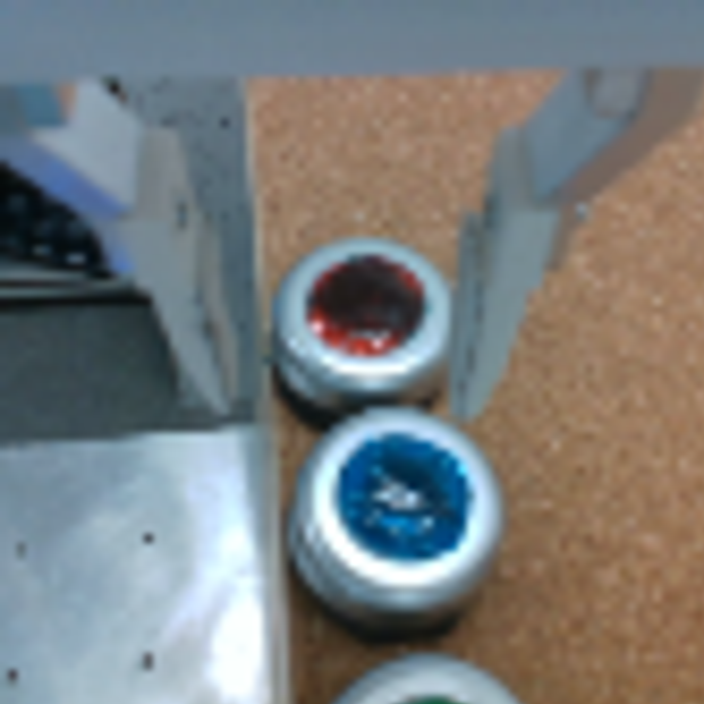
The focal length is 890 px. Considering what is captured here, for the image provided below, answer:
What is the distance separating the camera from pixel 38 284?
67.29 inches

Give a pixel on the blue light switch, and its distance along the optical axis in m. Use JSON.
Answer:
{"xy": [394, 504], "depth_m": 0.276}

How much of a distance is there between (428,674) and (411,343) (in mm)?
109

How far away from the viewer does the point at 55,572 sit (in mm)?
706

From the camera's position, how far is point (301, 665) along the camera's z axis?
0.285 metres

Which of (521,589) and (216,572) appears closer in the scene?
(521,589)

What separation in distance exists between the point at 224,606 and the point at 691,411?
459 mm

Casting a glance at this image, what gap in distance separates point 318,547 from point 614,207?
0.728 ft

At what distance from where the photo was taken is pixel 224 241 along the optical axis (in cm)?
129.7

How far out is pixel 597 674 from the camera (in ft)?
0.952

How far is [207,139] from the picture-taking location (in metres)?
1.257

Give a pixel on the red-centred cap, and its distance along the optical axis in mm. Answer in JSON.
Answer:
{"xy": [368, 309], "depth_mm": 313}

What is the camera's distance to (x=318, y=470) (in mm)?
276

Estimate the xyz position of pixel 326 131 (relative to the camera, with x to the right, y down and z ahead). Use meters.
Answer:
(-0.012, -0.103, 0.415)

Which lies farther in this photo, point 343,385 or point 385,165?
point 385,165

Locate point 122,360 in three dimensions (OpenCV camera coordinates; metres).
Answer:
(-0.433, 0.016, 1.699)

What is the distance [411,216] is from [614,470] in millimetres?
139

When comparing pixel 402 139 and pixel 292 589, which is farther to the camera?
pixel 402 139

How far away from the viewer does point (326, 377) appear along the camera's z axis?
303 mm
